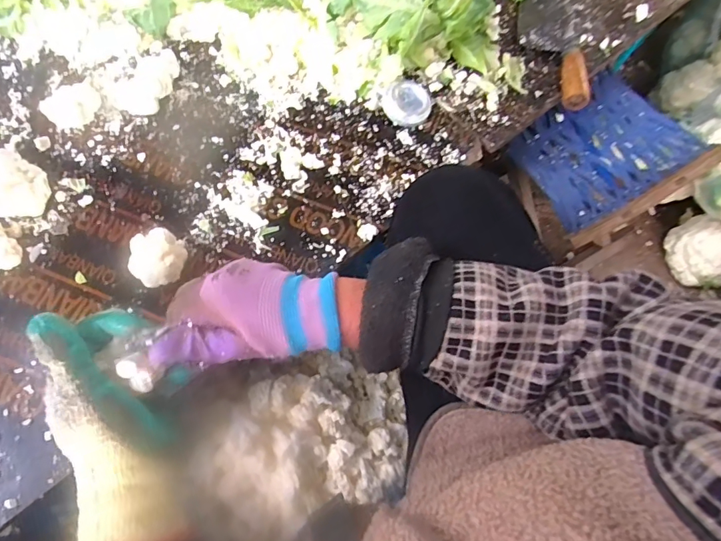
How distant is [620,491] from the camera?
22.2 centimetres

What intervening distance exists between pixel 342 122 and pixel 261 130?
0.354ft

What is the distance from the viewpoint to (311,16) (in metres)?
0.616

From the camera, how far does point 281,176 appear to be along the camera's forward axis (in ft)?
1.816

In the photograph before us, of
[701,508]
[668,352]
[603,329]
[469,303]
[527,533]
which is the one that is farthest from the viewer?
[469,303]

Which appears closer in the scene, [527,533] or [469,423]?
[527,533]

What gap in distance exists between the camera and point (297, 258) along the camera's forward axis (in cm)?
51.4

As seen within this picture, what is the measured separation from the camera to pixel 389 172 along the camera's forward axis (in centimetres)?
57.4

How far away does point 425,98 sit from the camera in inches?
24.28

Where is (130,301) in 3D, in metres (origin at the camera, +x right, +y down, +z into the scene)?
(-0.252, 0.034, 0.482)

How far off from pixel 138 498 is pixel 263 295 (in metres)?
0.157

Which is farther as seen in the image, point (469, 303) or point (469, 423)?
point (469, 423)

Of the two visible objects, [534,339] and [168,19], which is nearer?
[534,339]

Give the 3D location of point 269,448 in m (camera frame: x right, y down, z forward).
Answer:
(-0.113, 0.217, 0.550)

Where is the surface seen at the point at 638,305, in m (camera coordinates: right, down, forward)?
(0.196, 0.025, 0.332)

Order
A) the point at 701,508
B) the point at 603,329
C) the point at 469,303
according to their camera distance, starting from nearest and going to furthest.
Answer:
the point at 701,508 < the point at 603,329 < the point at 469,303

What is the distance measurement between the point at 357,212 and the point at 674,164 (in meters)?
0.547

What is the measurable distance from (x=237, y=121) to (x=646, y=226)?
0.919 meters

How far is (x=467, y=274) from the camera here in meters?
0.368

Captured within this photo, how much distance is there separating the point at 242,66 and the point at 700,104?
95.9 cm

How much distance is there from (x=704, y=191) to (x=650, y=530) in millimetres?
844

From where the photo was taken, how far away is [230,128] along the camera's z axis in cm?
58.7

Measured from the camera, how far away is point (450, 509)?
0.237 m
